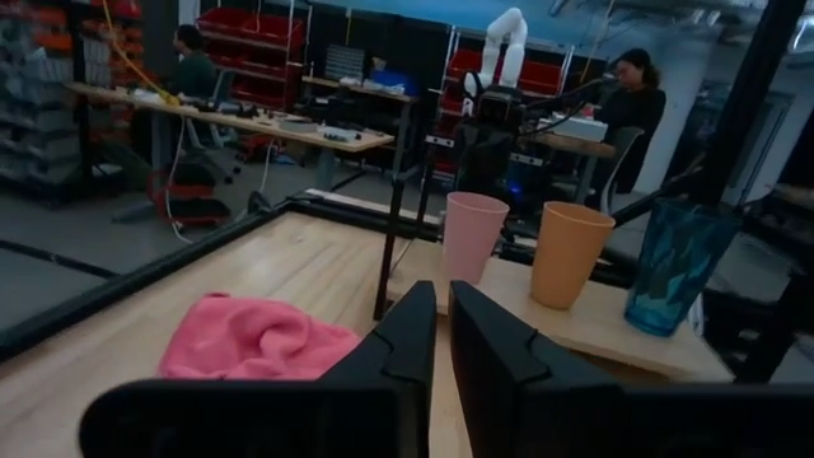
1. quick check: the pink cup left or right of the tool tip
right
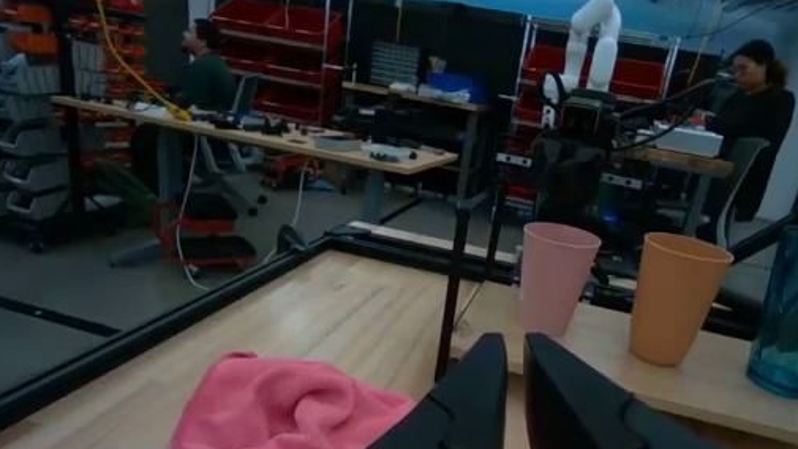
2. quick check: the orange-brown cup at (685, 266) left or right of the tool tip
right
